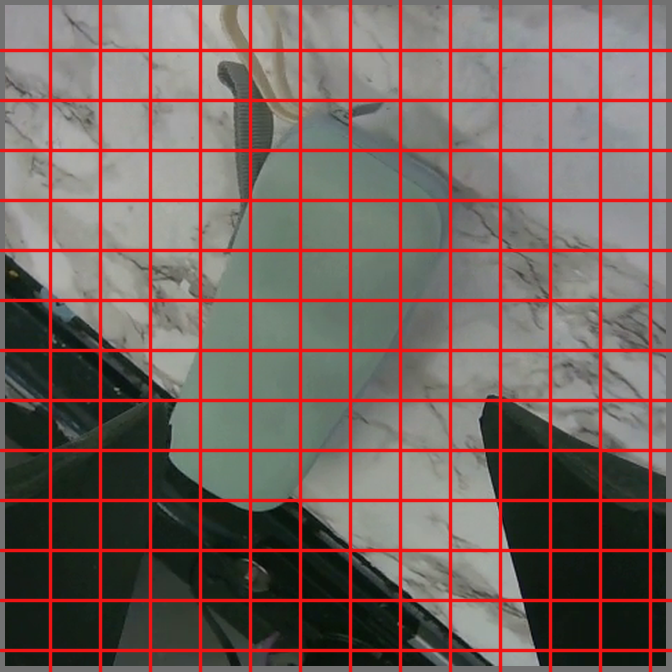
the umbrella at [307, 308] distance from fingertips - 6 cm.
